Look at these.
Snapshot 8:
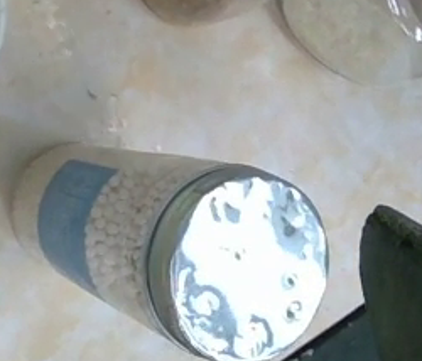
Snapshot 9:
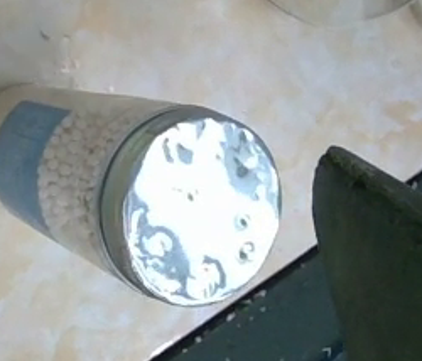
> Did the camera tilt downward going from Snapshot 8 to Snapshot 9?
Yes
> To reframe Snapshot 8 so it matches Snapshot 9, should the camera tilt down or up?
Down
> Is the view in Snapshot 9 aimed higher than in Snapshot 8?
No
